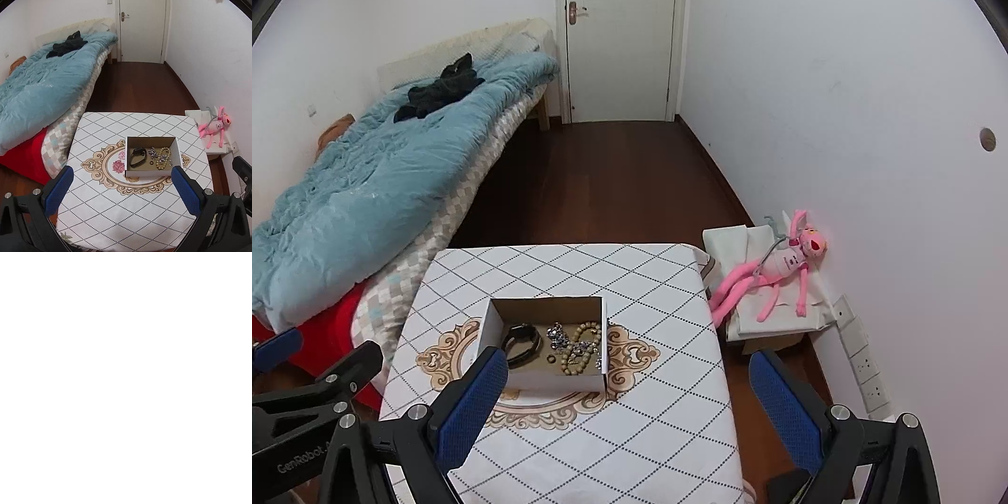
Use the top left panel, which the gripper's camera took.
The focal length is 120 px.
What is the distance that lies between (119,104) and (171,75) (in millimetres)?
1192

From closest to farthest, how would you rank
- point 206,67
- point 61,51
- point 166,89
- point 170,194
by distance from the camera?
point 170,194
point 206,67
point 61,51
point 166,89

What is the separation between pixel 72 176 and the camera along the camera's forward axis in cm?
9.8

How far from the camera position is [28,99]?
0.369m

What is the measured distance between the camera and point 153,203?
30.9cm

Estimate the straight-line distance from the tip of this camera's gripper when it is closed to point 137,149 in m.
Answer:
0.277

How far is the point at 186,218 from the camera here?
266mm

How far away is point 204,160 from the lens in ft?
1.305

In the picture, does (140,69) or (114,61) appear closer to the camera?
(140,69)

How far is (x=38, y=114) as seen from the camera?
1.233 ft

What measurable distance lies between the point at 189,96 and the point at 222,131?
756mm

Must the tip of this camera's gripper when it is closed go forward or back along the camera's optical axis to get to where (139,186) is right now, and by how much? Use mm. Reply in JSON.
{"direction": "forward", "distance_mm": 220}

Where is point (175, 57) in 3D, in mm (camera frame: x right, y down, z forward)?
(806, -1128, 1600)

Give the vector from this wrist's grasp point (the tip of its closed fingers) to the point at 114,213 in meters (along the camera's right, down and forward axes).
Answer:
(-0.029, 0.224, 0.159)

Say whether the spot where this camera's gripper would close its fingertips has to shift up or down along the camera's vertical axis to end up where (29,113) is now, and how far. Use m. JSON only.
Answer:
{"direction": "up", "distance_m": 0.096}

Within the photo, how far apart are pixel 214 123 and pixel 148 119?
0.637m

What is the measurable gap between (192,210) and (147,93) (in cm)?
144.8

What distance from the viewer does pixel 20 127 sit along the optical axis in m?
0.317

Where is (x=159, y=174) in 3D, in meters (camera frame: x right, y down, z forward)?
(0.106, 0.150, 0.342)

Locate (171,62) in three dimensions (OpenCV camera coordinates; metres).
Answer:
(0.807, -1.109, 1.758)

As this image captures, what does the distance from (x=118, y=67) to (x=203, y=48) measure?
1.435m

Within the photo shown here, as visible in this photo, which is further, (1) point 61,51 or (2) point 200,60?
(1) point 61,51

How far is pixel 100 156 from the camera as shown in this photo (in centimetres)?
41.5

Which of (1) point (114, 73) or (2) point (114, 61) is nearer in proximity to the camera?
(1) point (114, 73)

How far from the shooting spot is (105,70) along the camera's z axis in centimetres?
182.9

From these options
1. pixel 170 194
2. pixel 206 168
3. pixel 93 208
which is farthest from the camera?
pixel 206 168

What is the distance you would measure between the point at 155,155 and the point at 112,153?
0.157m
